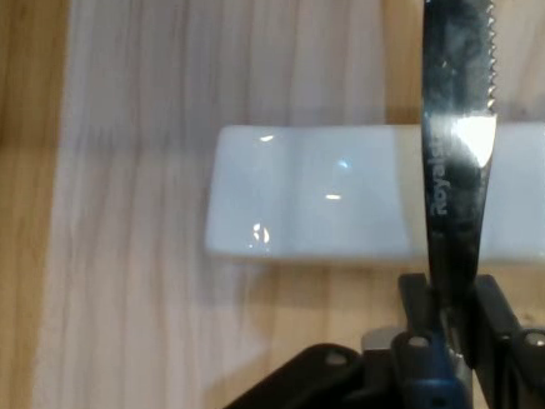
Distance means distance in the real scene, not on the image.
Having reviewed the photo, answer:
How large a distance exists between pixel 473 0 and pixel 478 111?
24 mm

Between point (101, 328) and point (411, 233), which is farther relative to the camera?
point (101, 328)

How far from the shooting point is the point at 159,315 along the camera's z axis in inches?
10.59

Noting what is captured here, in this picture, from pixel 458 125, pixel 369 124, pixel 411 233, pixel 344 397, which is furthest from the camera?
pixel 369 124

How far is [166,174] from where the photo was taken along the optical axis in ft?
0.90

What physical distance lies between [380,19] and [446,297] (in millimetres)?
125

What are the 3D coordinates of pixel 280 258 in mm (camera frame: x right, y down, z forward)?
(3, 17, 240)

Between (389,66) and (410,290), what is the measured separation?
109mm

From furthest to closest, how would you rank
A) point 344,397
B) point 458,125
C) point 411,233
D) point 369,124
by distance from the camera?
point 369,124 → point 411,233 → point 458,125 → point 344,397

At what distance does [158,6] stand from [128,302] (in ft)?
0.36

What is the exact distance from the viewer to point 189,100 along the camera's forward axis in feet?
0.91

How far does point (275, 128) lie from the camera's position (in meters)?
0.25

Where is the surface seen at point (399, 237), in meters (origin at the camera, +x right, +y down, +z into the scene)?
(0.039, 0.010, 0.230)

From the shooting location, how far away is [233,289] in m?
0.26

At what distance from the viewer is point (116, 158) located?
0.923ft

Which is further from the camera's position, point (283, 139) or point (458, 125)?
point (283, 139)

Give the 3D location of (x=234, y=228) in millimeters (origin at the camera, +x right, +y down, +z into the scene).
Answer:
(-12, 8, 242)

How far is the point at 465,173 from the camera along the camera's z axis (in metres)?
0.17

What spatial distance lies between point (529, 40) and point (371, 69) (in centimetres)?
5.4

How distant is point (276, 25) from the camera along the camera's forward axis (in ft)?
0.89

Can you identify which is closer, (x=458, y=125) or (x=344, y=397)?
(x=344, y=397)

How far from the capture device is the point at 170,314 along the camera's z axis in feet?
0.88

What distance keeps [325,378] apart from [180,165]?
0.518 ft
